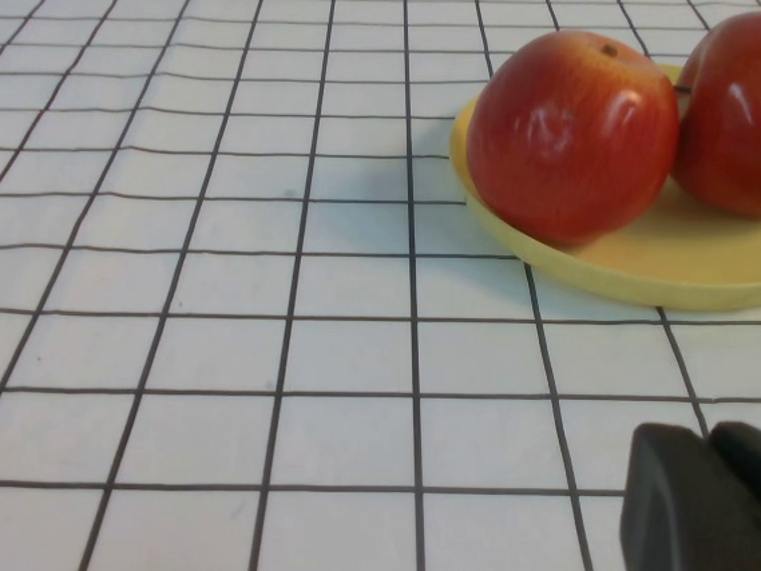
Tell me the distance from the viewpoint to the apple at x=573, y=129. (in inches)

about 11.6 in

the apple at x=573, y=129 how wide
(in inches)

about 3.1 in

